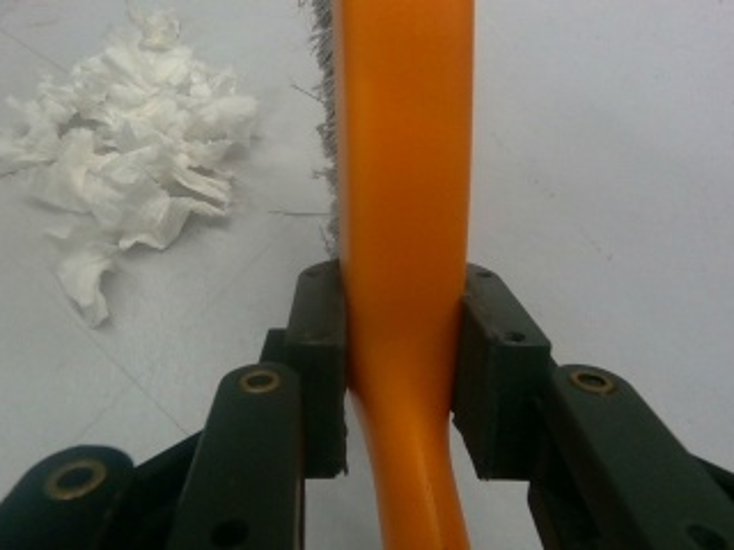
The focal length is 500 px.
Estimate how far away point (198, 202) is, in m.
0.228
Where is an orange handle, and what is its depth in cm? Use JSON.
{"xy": [402, 40], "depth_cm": 7.9}
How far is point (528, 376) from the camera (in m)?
0.075
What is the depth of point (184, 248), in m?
0.216
